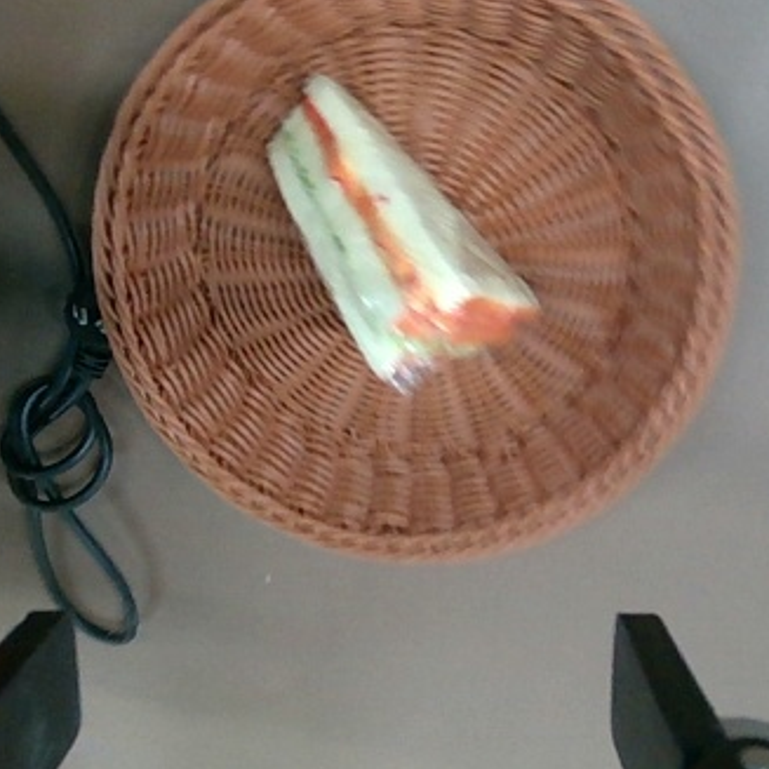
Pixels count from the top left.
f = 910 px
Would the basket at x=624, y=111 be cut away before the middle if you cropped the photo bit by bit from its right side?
yes

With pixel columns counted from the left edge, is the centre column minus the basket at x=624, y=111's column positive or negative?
negative

